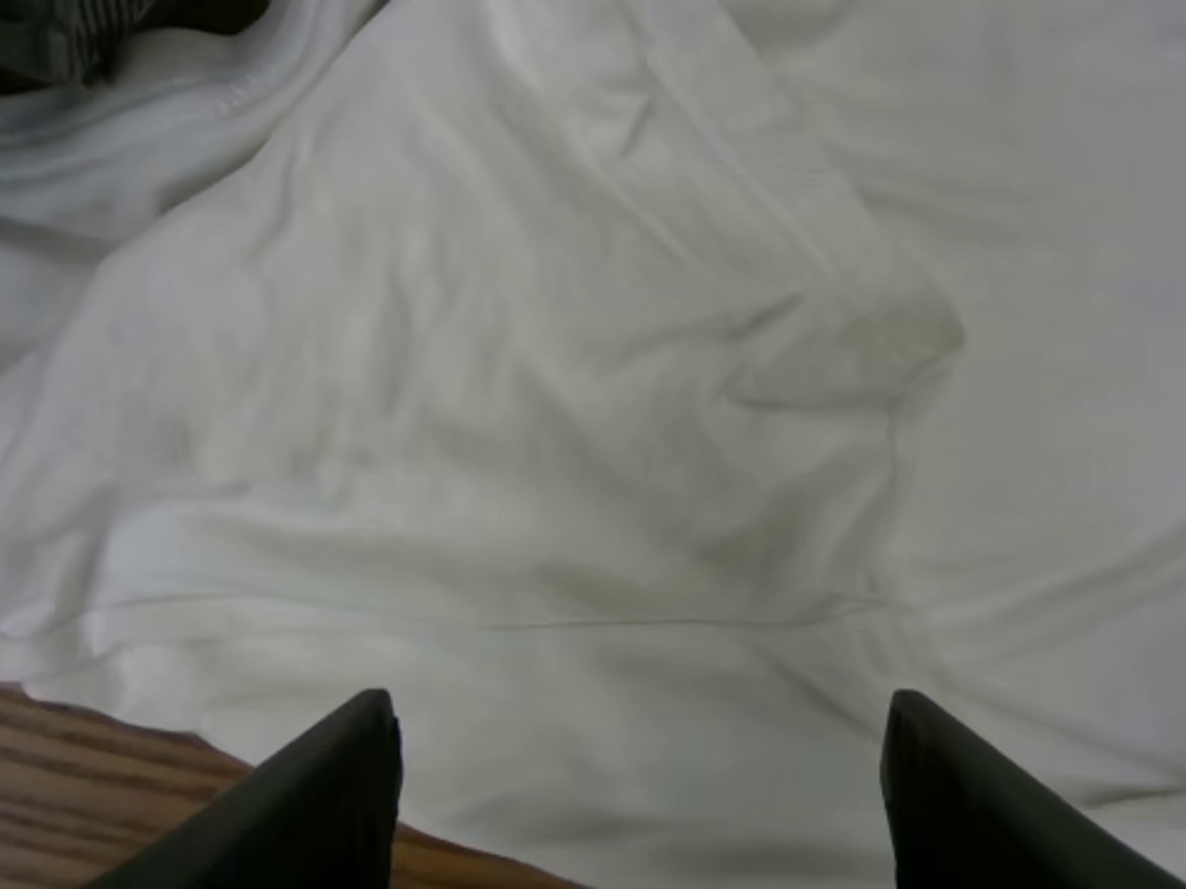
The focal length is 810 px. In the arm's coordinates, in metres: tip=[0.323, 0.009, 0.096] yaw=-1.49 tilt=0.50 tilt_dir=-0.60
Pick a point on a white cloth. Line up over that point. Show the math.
White cloth: at (485, 433)
Spot straight below the gripper: (500, 550)
Gap right in the image ≈ -0.004 m
Gap up in the image ≈ 0.028 m
Image right, in the arm's axes = (cos(yaw), sin(yaw)) = (cos(-1.49), sin(-1.49)) = (0.081, -0.997)
Image up, in the arm's axes = (-sin(yaw), cos(yaw)) = (0.997, 0.081)
Move = gap right * image right + gap up * image up = -0.004 * (0.081, -0.997) + 0.028 * (0.997, 0.081) = (0.028, 0.006) m
Goal = tip + move = (0.323, 0.009) + (0.028, 0.006) = (0.351, 0.015) m
Length of the move = sqrt(0.028^2 + 0.006^2) = 0.029 m
Lined up to begin with (within 0.02 m)? 0.029 >= 0.02, so no
